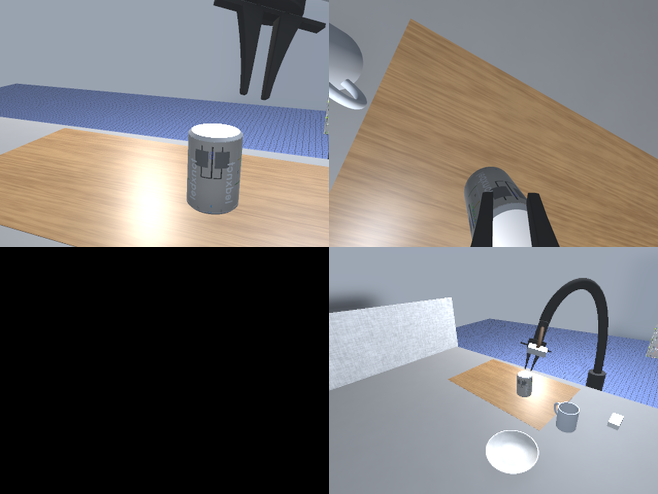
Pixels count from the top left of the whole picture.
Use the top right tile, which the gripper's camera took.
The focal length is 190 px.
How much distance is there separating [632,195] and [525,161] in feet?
0.777

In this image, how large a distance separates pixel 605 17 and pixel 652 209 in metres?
0.374

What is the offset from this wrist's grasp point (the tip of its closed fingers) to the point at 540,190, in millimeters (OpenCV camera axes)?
(68, 67, 207)

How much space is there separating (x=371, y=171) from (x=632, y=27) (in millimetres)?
451

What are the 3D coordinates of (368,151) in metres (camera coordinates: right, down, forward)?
(-0.161, 0.035, 0.249)

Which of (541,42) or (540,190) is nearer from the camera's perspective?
(541,42)

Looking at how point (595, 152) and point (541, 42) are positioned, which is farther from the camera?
point (595, 152)

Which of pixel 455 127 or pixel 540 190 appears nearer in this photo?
pixel 455 127

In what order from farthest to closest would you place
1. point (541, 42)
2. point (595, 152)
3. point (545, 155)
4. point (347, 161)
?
1. point (595, 152)
2. point (545, 155)
3. point (541, 42)
4. point (347, 161)

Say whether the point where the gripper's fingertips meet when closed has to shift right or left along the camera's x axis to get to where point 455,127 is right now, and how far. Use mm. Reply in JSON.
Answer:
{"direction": "left", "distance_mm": 62}

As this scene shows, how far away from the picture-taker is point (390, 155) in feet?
0.839

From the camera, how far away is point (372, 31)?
232 mm

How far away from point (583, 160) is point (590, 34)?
0.203 m

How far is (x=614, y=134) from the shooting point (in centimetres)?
33.7

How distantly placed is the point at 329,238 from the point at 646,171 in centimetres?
51.9

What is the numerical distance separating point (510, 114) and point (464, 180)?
118mm

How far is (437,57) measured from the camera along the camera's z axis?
253mm

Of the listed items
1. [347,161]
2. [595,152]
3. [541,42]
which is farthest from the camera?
[595,152]

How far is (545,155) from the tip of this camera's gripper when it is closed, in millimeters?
214

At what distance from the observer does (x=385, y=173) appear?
0.257 meters

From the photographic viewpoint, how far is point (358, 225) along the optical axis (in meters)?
0.258

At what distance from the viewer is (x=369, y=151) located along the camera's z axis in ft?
0.817

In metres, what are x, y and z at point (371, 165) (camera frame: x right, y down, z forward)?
(-0.159, 0.055, 0.252)

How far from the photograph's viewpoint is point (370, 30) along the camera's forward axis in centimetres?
23.2

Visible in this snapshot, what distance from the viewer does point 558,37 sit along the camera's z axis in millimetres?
289

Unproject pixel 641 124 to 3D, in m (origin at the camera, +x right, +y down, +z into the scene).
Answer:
(0.268, 0.001, 0.349)

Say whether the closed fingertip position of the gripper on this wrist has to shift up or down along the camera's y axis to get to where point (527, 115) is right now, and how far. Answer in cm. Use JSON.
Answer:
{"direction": "up", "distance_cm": 5.4}
